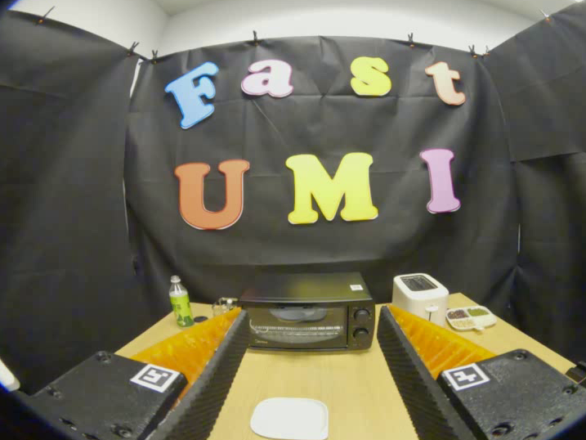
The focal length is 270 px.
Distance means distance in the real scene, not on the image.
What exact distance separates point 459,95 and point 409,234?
0.845 m

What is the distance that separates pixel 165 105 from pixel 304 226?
3.088 ft

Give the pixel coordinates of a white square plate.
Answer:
(289, 419)

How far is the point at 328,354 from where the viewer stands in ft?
2.017

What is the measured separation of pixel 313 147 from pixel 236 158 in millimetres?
322

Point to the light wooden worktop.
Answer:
[356,392]

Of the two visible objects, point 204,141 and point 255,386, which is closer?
point 255,386

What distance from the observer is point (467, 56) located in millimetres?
970

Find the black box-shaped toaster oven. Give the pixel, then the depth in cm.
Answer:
(307,311), 59.2 cm

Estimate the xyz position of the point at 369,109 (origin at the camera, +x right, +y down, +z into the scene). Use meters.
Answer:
(0.326, -0.559, 1.048)

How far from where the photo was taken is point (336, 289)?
664 millimetres

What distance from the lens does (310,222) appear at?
1.028 metres

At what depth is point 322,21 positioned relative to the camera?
1076 millimetres

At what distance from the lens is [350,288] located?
2.158ft

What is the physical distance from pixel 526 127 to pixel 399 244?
90.1cm

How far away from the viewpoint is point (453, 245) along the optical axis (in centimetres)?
99.5

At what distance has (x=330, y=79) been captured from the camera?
3.442ft

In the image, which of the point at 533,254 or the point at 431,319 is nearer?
the point at 431,319

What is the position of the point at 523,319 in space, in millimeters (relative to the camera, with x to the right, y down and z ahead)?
(1057, 549, 806)

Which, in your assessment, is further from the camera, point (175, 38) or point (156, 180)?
point (175, 38)
